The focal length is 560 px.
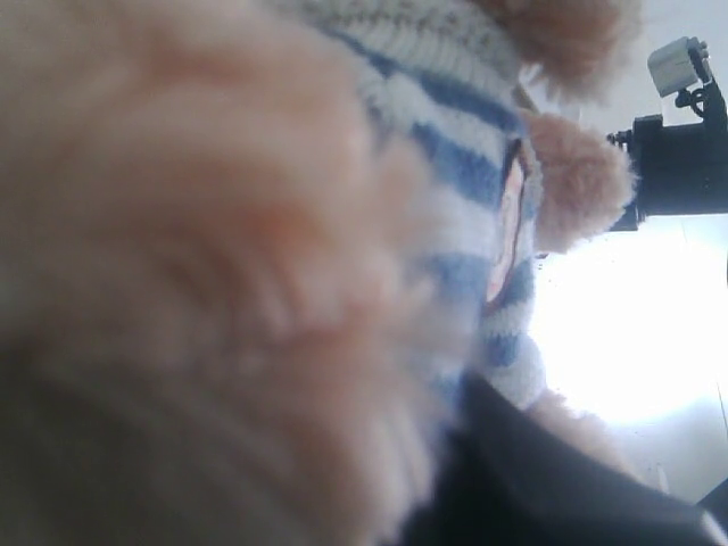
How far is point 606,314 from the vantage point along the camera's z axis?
1.837 feet

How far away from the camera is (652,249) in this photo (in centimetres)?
72.6

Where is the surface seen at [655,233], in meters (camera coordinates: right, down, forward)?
(0.395, -0.019, 0.759)

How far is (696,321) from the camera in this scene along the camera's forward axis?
800mm

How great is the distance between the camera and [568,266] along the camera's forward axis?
0.518m

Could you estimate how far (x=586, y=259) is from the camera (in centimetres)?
55.3

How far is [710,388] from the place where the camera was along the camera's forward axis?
2.525ft

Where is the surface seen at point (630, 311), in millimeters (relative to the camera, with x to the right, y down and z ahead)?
(292, 69, 613)

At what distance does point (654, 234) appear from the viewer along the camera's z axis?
0.752 meters

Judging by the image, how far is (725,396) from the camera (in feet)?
2.628

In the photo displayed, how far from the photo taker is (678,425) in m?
0.636
